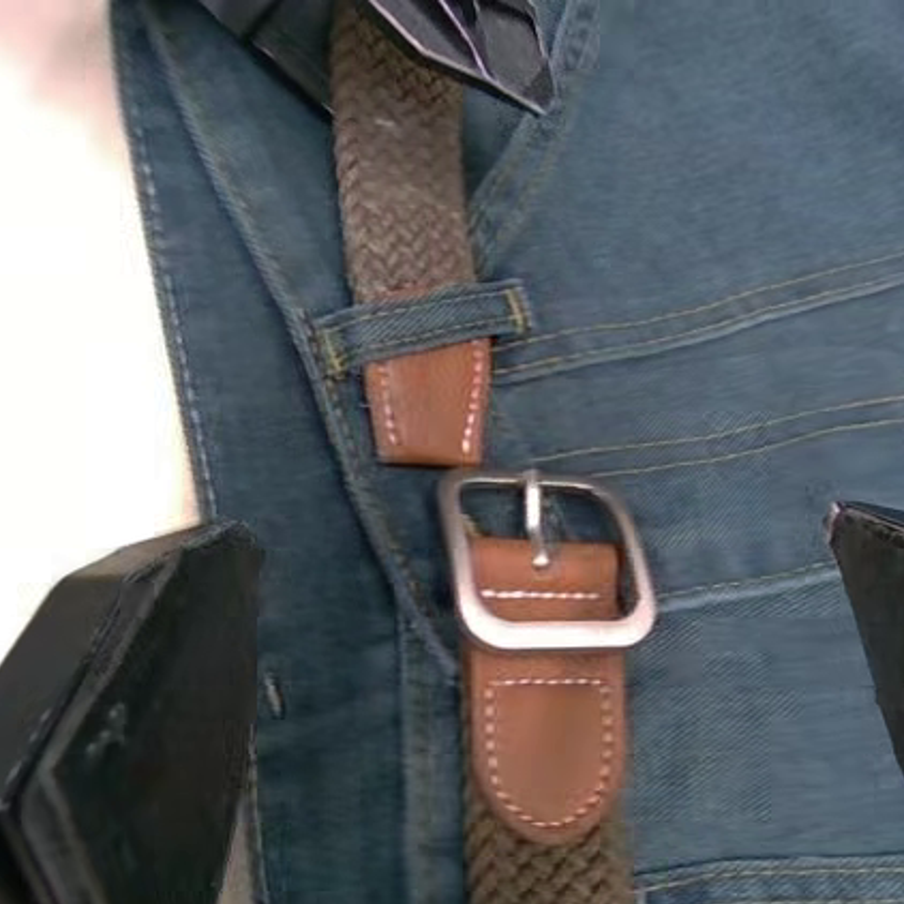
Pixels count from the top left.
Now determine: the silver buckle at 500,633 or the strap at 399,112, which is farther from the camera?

The strap.

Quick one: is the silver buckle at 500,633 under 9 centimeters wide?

Yes.

